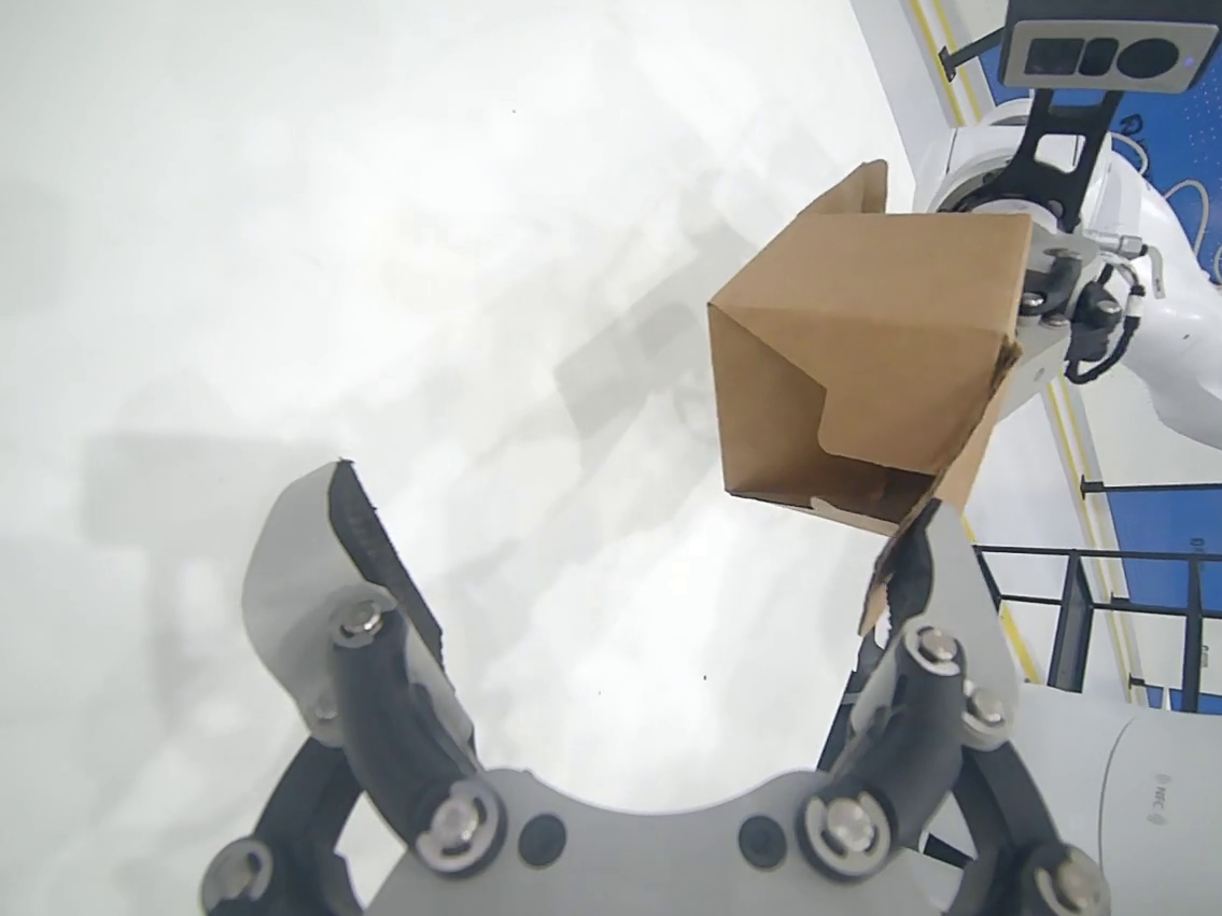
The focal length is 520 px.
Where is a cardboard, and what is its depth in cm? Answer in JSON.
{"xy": [864, 344], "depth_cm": 13.9}
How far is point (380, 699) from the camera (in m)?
0.066
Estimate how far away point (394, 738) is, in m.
0.063
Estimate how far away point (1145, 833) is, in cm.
34.9
